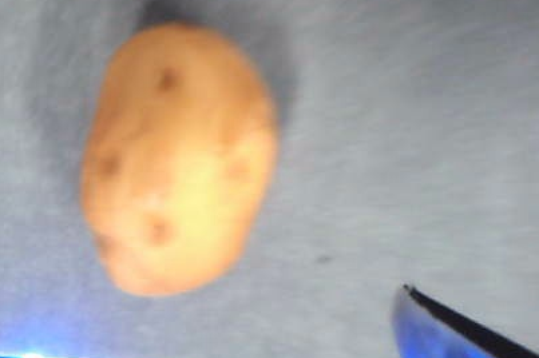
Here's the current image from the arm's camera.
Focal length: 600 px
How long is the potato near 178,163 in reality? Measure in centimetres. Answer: 9.5
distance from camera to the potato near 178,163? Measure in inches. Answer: 7.5
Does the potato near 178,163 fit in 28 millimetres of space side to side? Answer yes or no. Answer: No
